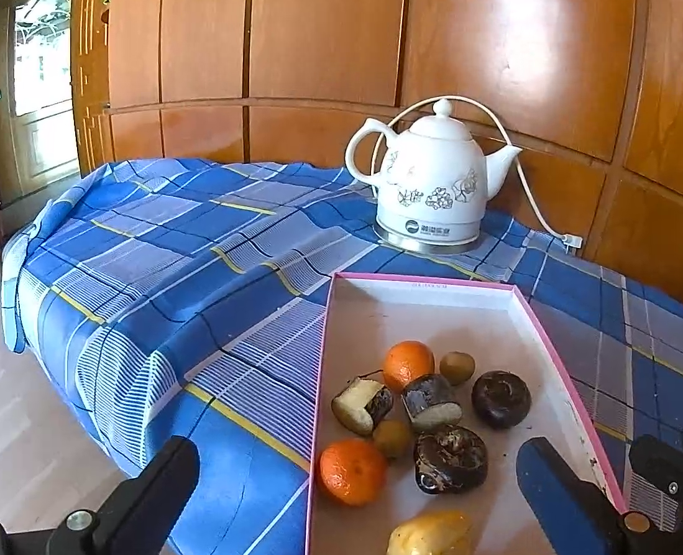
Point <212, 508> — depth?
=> approx. 20 cm
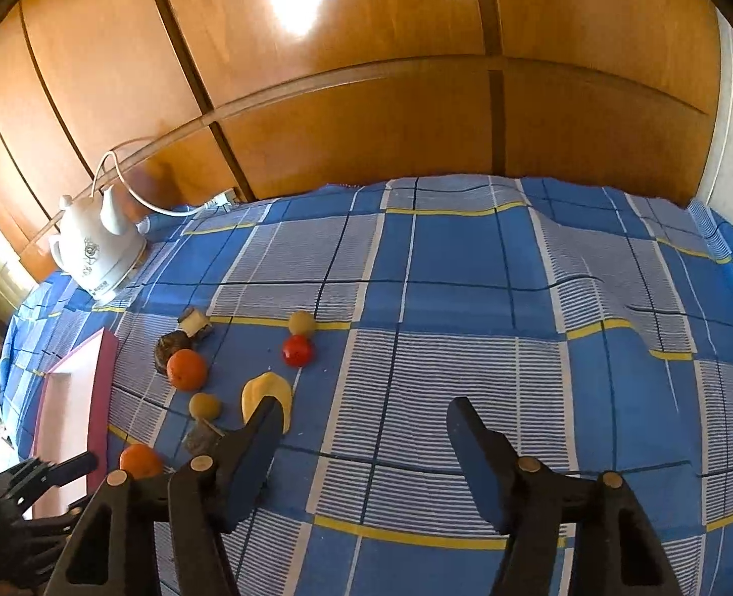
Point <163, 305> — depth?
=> approx. 34 cm
